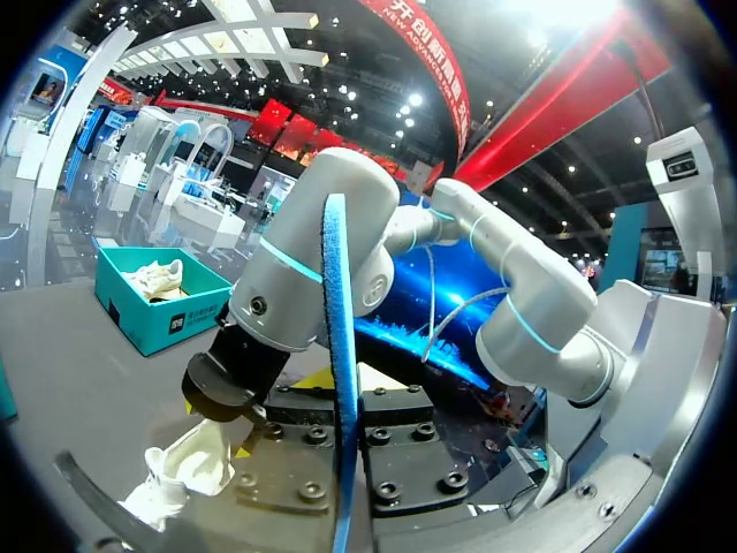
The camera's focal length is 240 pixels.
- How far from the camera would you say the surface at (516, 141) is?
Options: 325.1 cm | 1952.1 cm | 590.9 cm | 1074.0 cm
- 325.1 cm
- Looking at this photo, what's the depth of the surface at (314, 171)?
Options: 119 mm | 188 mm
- 188 mm
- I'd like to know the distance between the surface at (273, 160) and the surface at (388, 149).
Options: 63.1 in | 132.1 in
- 132.1 in
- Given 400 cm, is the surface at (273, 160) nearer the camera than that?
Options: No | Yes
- No
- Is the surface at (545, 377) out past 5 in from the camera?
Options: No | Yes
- Yes
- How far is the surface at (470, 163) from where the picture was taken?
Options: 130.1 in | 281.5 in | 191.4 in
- 191.4 in
